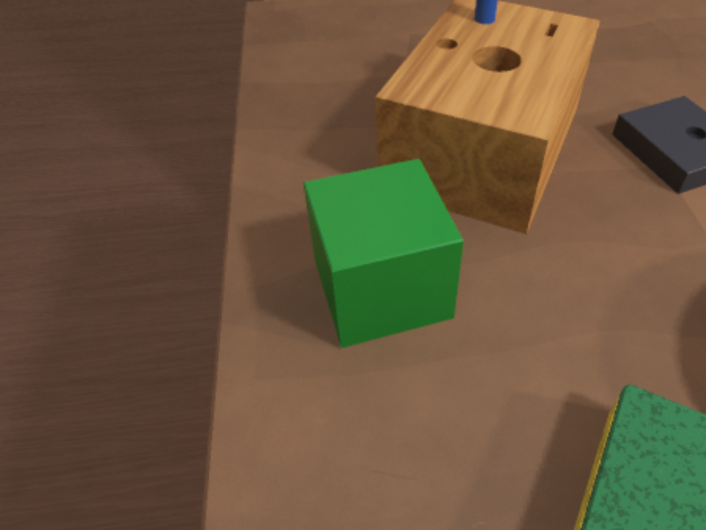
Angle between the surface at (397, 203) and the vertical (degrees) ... 90
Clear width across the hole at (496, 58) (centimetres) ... 3
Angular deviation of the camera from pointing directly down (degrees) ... 41
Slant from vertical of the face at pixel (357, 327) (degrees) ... 0
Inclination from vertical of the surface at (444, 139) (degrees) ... 0
